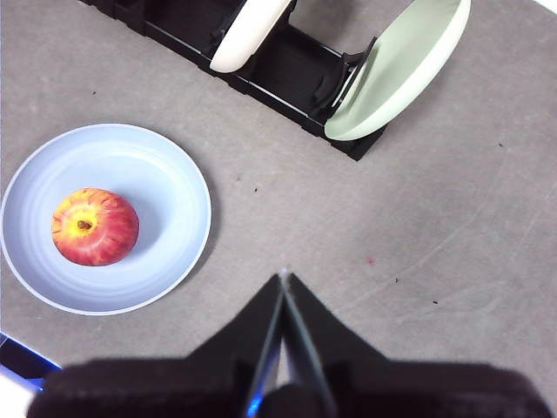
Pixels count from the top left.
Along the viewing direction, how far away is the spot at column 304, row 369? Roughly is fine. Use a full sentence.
Along the camera's viewing axis, the spot at column 304, row 369 is 90 millimeters out.
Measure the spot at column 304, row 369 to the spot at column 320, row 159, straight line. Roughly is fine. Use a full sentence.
distance from the spot at column 304, row 369 to the spot at column 320, row 159 is roughly 413 millimeters
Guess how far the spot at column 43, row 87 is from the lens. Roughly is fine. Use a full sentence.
The spot at column 43, row 87 has a depth from the camera of 449 millimeters.
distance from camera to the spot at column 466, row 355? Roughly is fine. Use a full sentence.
The estimated depth of the spot at column 466, row 355 from the camera is 455 millimeters.
